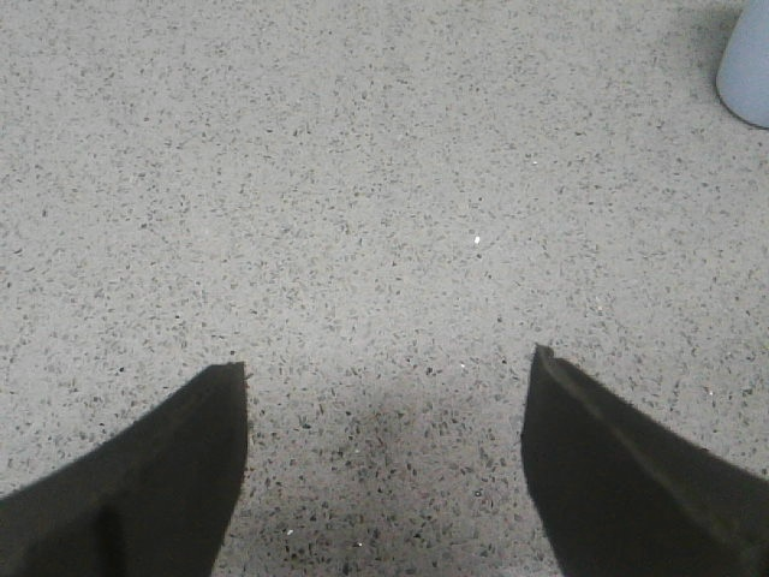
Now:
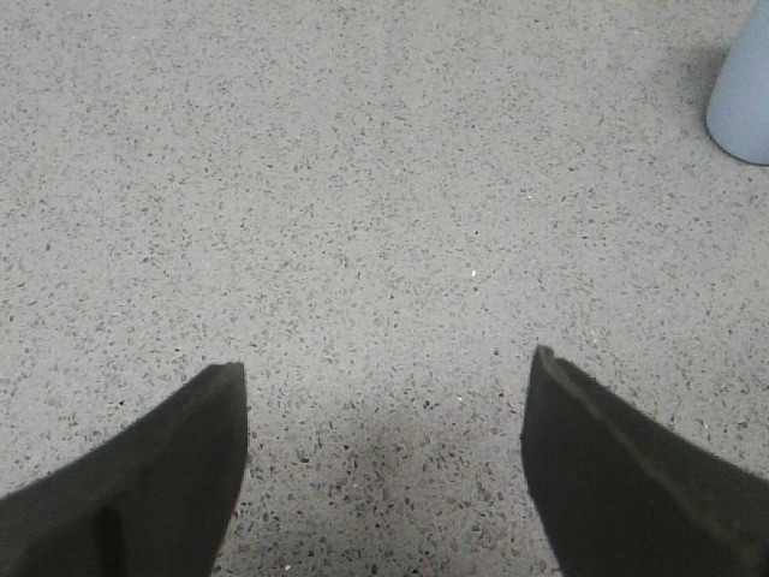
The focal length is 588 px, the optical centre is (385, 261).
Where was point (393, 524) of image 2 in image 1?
[395, 489]
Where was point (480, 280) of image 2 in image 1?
[483, 247]
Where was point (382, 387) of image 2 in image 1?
[384, 354]
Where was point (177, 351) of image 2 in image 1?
[177, 318]
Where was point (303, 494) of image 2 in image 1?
[305, 460]
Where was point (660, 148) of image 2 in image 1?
[669, 112]
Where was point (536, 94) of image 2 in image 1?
[542, 56]
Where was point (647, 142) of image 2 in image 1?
[655, 106]
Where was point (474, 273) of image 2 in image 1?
[477, 240]
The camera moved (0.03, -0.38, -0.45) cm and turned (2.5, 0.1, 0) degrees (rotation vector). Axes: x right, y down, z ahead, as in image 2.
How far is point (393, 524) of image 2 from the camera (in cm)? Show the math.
In image 1: (395, 489)
Lens distortion: small
With the camera's turn undone = (395, 489) rotated by (-2.5, -0.1, 0) degrees = (394, 519)
Disparity in y = 519 − 524 = -5 px, too small to triangulate
Estimated depth ≈ 23.5 cm
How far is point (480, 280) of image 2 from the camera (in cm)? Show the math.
In image 1: (483, 247)
Lens distortion: small
With the camera's turn undone = (483, 247) rotated by (-2.5, -0.1, 0) degrees = (482, 273)
Disparity in y = 273 − 280 = -7 px, too small to triangulate
Estimated depth ≈ 28.9 cm
